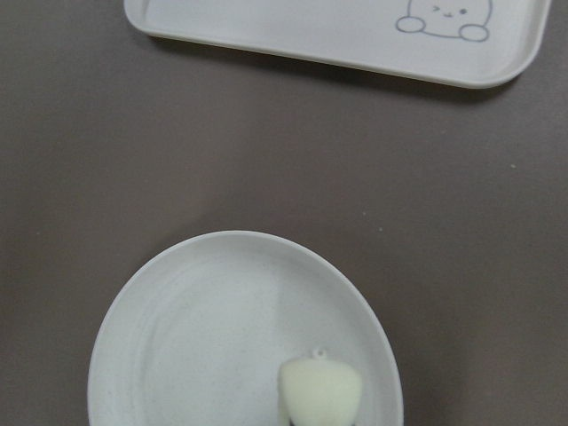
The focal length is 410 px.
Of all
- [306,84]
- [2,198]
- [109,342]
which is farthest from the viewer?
[2,198]

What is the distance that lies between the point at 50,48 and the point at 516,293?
0.41 m

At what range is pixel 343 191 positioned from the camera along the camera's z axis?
0.28m

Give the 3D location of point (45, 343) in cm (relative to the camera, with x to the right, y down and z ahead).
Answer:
(-18.4, 10.2, 31.5)

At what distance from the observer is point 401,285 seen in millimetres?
258

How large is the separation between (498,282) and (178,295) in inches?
8.12

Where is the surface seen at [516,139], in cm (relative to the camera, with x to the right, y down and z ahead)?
(14.4, -4.5, 25.5)

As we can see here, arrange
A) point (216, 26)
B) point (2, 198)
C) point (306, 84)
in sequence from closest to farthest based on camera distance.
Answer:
1. point (306, 84)
2. point (216, 26)
3. point (2, 198)

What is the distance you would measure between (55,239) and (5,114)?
132 millimetres

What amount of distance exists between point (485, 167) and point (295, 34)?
163 millimetres

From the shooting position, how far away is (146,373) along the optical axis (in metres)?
0.28

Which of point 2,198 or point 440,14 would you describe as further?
point 2,198

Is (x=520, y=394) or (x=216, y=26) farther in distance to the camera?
(x=216, y=26)

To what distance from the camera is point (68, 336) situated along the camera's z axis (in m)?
0.31

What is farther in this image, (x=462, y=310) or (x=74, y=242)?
(x=74, y=242)

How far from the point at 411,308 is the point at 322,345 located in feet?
0.20

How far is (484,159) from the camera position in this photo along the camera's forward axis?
0.845 feet

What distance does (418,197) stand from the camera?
264 mm

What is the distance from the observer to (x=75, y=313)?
1.026 ft

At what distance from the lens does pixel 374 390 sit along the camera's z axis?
243 millimetres

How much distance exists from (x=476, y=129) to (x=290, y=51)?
5.42 inches

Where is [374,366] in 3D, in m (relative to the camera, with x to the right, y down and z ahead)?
(0.052, 0.091, 0.241)

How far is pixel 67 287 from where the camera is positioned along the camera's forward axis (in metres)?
0.32
